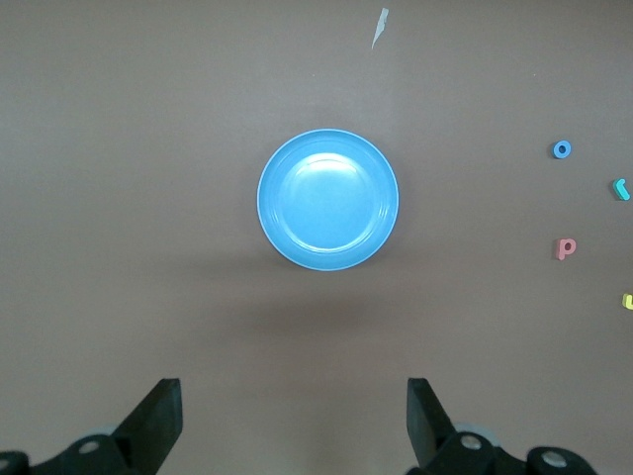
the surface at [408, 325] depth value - 59.7cm
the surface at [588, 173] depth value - 56.2cm
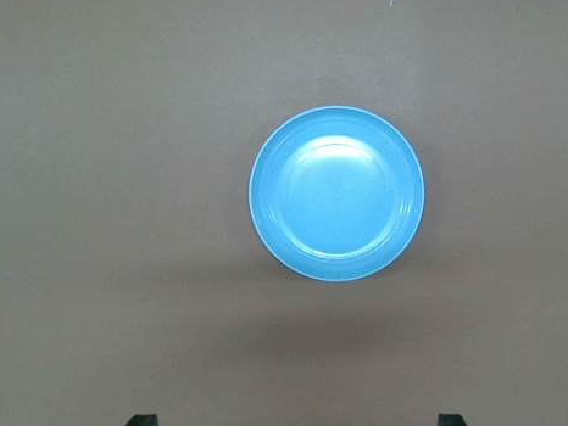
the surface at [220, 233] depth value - 57.3cm
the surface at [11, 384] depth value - 61.5cm
